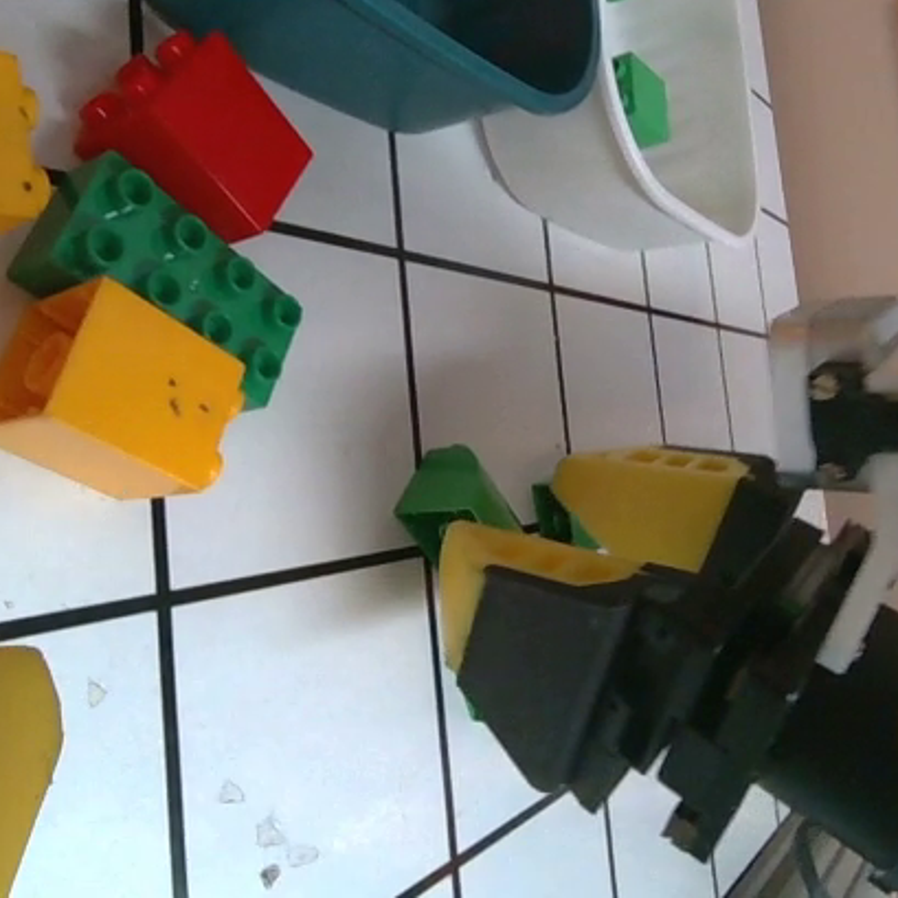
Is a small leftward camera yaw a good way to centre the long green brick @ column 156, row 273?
yes

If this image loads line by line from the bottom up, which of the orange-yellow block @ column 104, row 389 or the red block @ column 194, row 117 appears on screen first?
the orange-yellow block

